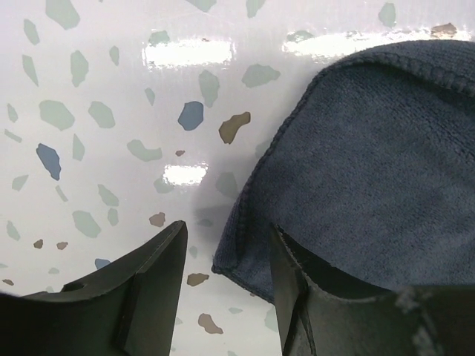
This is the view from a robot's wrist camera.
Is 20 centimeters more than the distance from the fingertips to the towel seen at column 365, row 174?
yep
